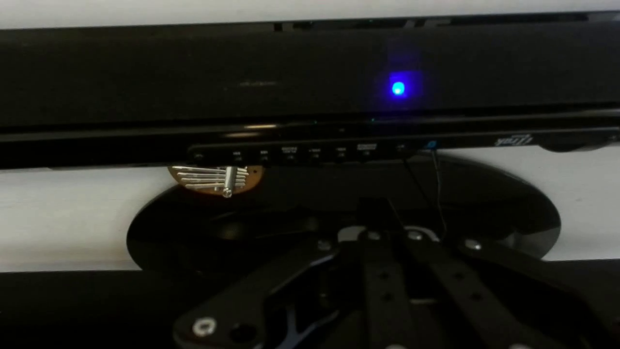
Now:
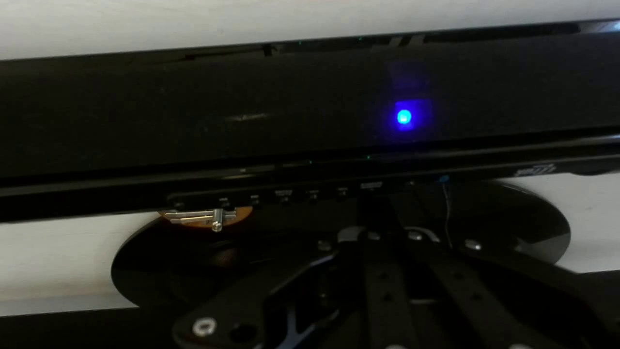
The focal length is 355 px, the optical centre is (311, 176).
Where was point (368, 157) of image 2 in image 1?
[365, 120]
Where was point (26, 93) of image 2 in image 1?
[71, 54]
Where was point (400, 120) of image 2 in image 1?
[394, 91]
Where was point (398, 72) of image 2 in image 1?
[395, 49]
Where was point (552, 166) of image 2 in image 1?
[529, 137]
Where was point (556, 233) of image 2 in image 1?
[548, 226]
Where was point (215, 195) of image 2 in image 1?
[230, 148]
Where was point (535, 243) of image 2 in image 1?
[527, 235]
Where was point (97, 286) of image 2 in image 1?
[113, 254]
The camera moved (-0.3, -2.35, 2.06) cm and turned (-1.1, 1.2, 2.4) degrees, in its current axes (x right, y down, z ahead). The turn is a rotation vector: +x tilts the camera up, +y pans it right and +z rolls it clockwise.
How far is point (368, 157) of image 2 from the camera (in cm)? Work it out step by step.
In image 1: (365, 120)
Lens distortion: small
With the camera's turn undone = (365, 120) rotated by (1.1, -1.2, -2.4) degrees = (355, 111)
Shift in y = 111 - 157 = -46 px
Pixels from centre = 111 - 176 = -65 px
Depth = (focal length * move down - pixels from centre * move ahead) / shift = (355 * (-2.35) - (-65) * 2.06) / (-46) = (-834.25 - (-133.9)) / (-46) = -700.35 / (-46) = 15.2 cm
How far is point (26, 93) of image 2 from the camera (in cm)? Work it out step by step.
In image 1: (71, 54)
Lens distortion: small
With the camera's turn undone = (71, 54) rotated by (1.1, -1.2, -2.4) degrees = (53, 55)
Shift in y = 55 - 93 = -38 px
Pixels from centre = 55 - 176 = -121 px
Depth = (focal length * move down - pixels from centre * move ahead) / shift = (355 * (-2.35) - (-121) * 2.06) / (-38) = (-834.25 - (-249.26)) / (-38) = -584.99 / (-38) = 15.4 cm
